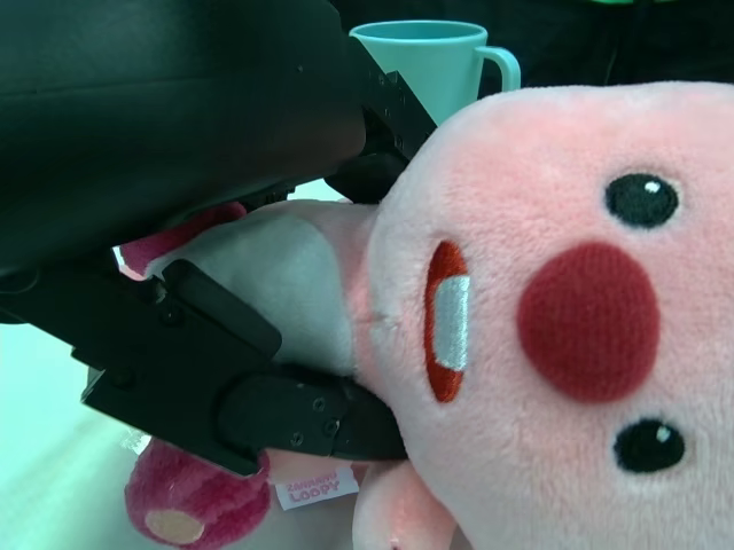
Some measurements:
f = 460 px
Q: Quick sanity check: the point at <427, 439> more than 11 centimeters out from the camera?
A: nope
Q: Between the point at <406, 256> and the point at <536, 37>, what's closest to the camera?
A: point at <406, 256>
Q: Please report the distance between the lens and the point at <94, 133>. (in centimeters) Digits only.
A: 5.6
